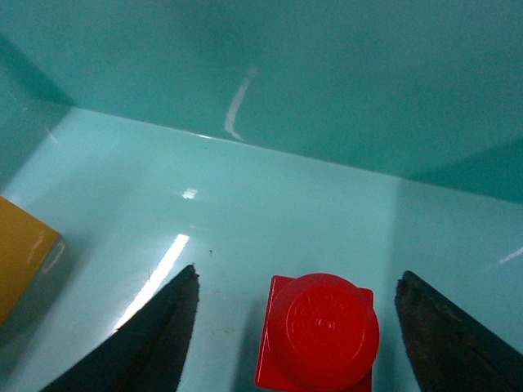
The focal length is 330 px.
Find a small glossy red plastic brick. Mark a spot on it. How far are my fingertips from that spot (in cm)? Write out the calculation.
Where the fingertips would meet: pixel (294, 278), depth ≈ 10.1 cm
Small glossy red plastic brick: pixel (319, 335), depth ≈ 7.8 cm
Forward = object depth - fingertip depth = 7.8 - 10.1 = -2.3 cm
Right of the fingertips ≈ 0.4 cm
Down from the fingertips ≈ 0.8 cm
Total distance = sqrt(forward^2 + right^2 + down^2) = sqrt((-2.3)^2 + 0.4^2 + 0.8^2) = 2.5 cm
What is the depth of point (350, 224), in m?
0.151
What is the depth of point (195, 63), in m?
0.140
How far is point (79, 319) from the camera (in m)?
0.139
